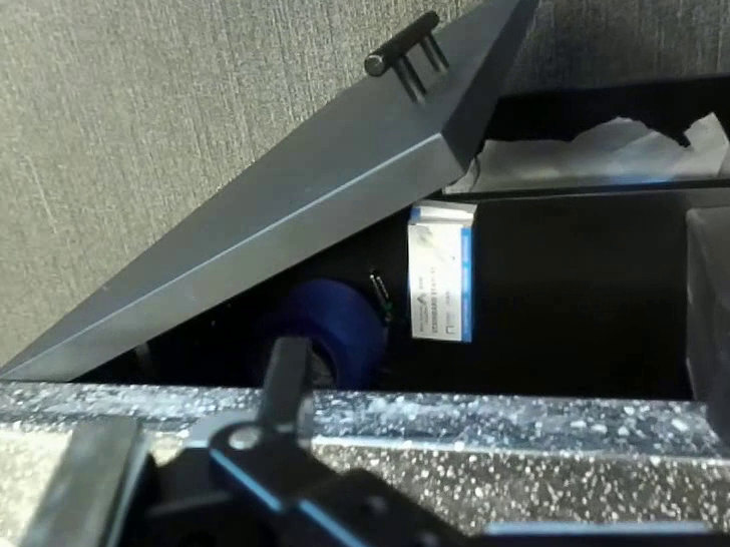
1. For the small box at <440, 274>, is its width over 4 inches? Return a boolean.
false
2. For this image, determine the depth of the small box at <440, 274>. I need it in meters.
0.644 meters
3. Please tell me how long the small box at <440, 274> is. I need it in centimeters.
12.9 centimeters
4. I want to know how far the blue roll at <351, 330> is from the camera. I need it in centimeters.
66.3 centimeters
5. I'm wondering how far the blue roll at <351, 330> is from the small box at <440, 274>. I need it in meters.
0.096 meters
